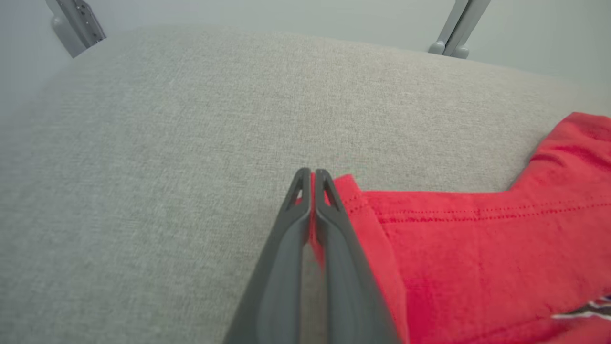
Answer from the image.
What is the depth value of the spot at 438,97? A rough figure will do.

22 cm.

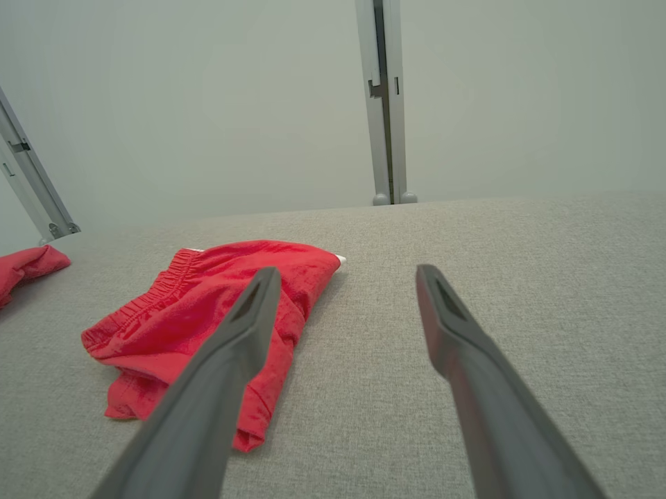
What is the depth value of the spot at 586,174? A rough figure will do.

74 cm.

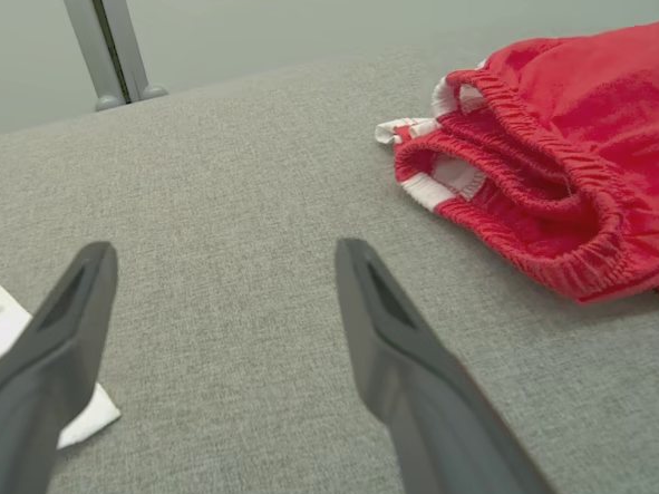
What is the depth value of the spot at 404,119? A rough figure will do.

33 cm.

